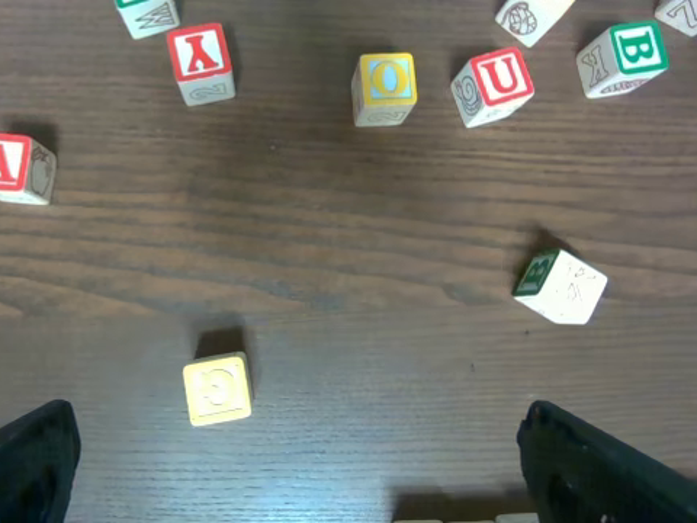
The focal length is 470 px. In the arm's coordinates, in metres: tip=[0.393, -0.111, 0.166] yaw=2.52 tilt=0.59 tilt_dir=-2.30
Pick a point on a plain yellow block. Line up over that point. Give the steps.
Plain yellow block: pixel (217, 391)
Where the gripper would land: (271, 362)
Gap right in the picture ≈ -0.028 m
Gap up in the picture ≈ -0.013 m
Picture right, in the arm's axes = (cos(yaw), sin(yaw)) = (cos(2.52), sin(2.52)) = (-0.813, 0.582)
Picture up, in the arm's axes = (-sin(yaw), cos(yaw)) = (-0.582, -0.813)
Move = gap right × picture right + gap up × picture up = -0.028 × (-0.813, 0.582) + (-0.013) × (-0.582, -0.813) = (0.030, -0.006) m
New position = tip + move = (0.393, -0.111) + (0.030, -0.006) = (0.423, -0.117) m
Distance to move = √(0.030² + (-0.006)²) = 0.031 m
Already lined up (within 0.02 m)? 0.031 ≥ 0.02, so no
